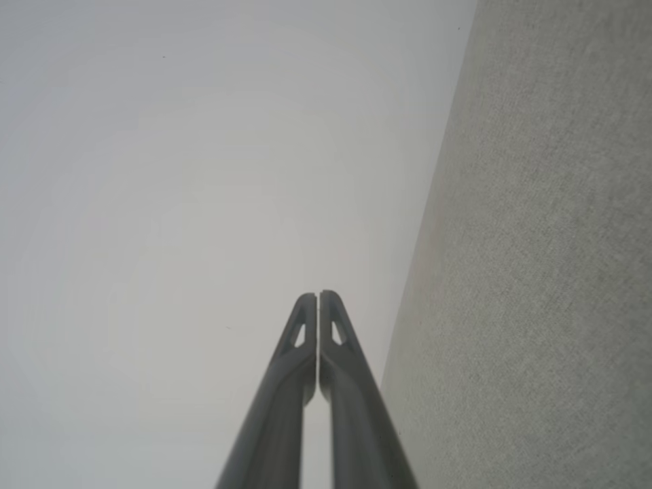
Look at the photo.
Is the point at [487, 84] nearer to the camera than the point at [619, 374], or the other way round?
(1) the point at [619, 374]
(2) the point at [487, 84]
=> 1
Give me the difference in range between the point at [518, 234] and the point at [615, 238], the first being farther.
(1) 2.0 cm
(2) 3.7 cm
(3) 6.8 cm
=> 3
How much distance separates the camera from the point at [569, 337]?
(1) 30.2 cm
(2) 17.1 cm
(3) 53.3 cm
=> 2
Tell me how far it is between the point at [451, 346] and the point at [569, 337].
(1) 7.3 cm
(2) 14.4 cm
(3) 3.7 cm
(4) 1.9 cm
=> 2
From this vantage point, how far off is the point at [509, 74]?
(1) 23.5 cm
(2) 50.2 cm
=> 1
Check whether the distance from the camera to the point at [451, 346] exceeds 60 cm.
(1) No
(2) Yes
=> 1
